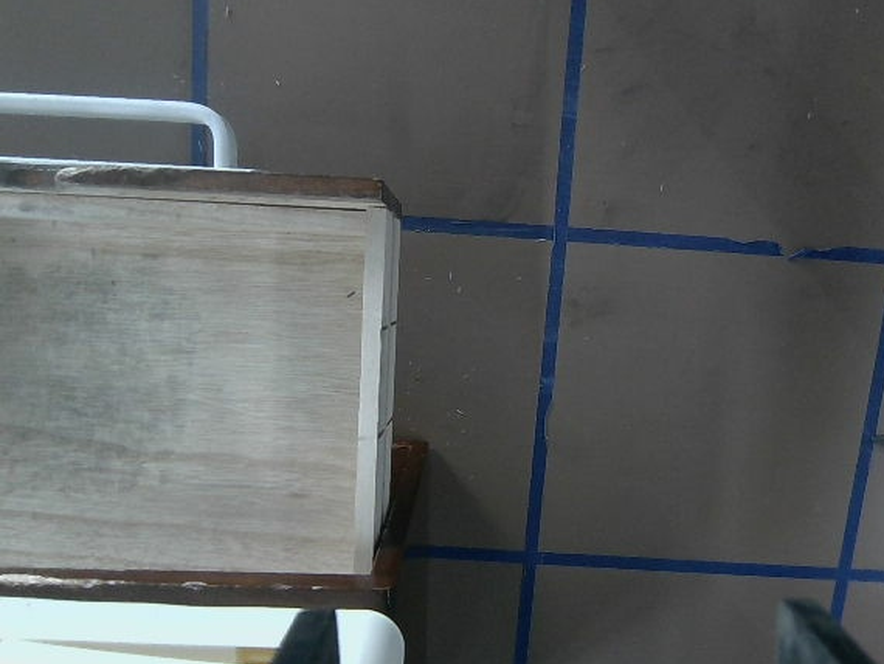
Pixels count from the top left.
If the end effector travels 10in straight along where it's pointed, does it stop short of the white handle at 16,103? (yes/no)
No.

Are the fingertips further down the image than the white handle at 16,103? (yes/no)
Yes.

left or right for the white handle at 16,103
Left.

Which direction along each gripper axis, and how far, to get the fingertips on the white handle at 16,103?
Left: 9.5in, up: 6.3in and forward: 7.5in.

